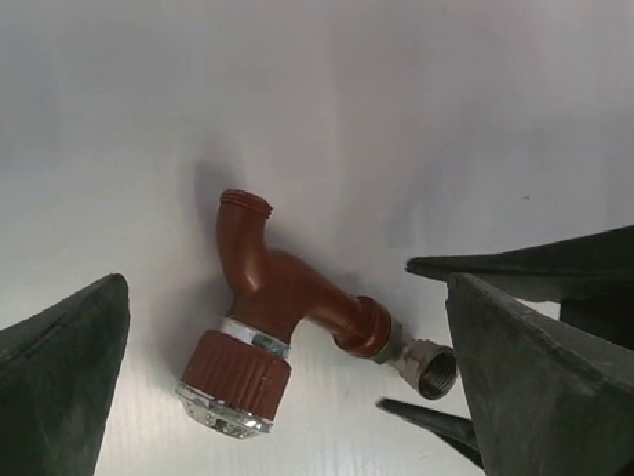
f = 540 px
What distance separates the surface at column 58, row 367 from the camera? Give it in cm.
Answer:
As far as I can tell, the surface at column 58, row 367 is 10.4 centimeters from the camera.
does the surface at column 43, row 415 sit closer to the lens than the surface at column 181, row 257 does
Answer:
Yep.
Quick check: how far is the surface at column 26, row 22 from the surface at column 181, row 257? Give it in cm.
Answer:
The distance of the surface at column 26, row 22 from the surface at column 181, row 257 is about 9.6 centimeters.
